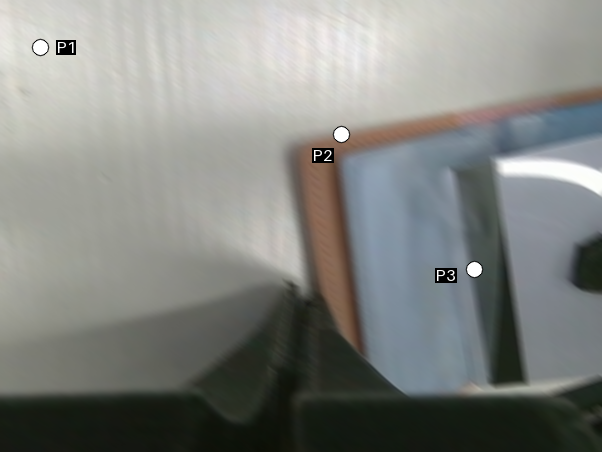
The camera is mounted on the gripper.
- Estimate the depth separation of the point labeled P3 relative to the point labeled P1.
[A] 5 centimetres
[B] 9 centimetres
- [A] 5 centimetres
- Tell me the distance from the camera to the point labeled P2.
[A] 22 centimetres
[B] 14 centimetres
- [B] 14 centimetres
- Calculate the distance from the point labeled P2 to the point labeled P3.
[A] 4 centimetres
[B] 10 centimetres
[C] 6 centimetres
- [C] 6 centimetres
